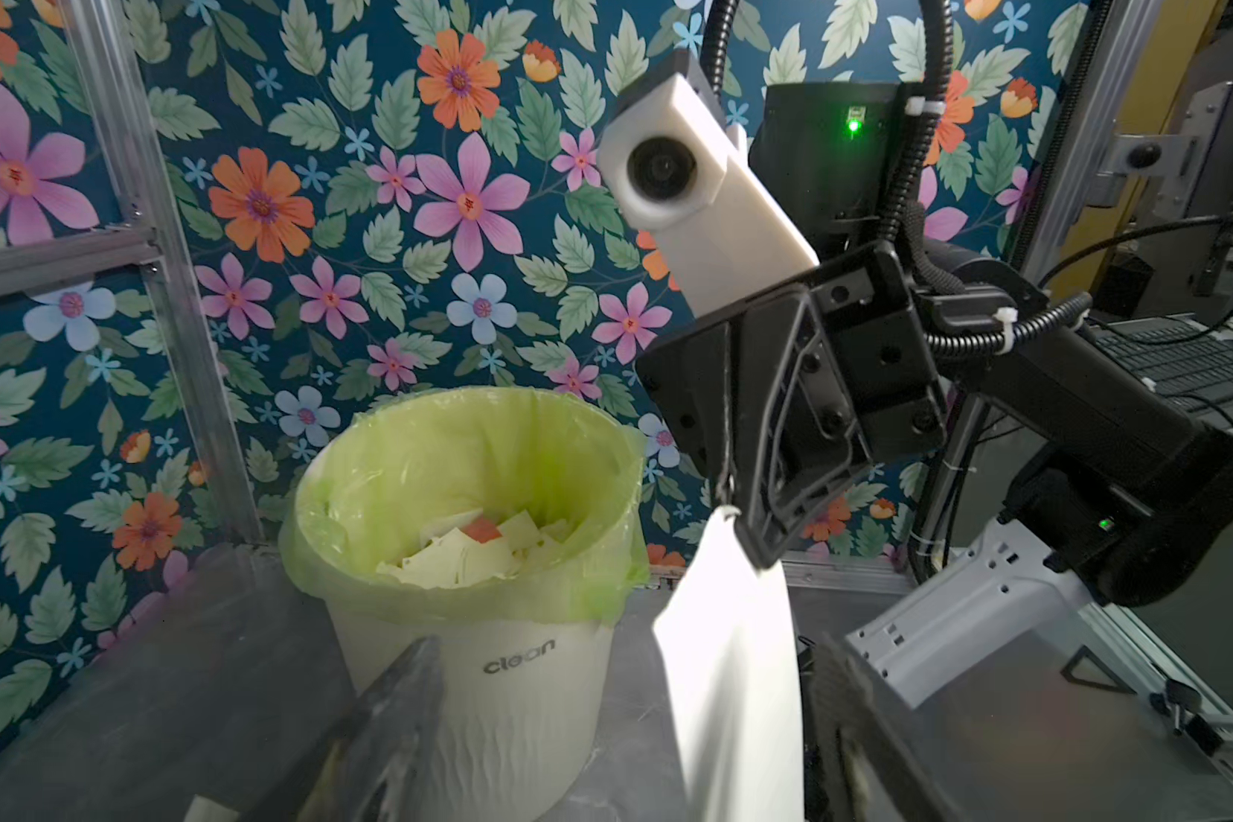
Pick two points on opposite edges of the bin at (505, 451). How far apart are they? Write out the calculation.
True size ≈ 19.6 cm
Opposite edges: (326, 604), (623, 604)
Size in pixels = 623 − 326 = 297 px
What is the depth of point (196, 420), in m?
0.667
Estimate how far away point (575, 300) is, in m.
0.629
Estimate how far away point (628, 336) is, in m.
0.647
